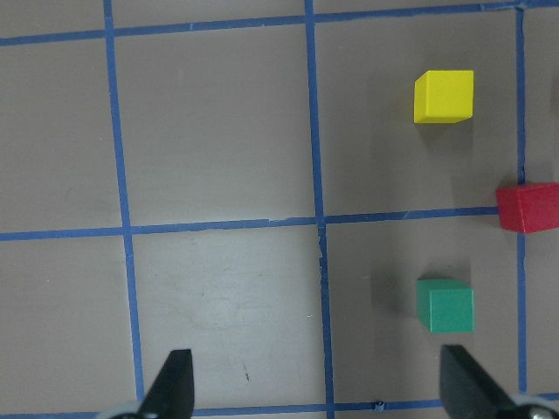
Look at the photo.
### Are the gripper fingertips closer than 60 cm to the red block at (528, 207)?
yes

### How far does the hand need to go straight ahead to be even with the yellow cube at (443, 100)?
About 11.5 in.

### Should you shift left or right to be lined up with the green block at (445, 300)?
For the green block at (445, 300), it's right.

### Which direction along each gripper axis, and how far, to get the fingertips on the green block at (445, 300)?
Using the gripper's own axes, the move from the fingertips to the green block at (445, 300) is 6.5 in to the right, 2.9 in down and 11.1 in forward.

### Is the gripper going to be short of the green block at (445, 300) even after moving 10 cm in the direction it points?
yes

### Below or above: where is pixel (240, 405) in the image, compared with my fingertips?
In the image, pixel (240, 405) is below the fingertips.

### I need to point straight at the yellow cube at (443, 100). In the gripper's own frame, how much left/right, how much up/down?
The gripper should go 6.2 in to the right and 5.6 in up.

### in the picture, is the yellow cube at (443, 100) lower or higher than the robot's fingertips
In the picture, the yellow cube at (443, 100) appears higher than the robot's fingertips.

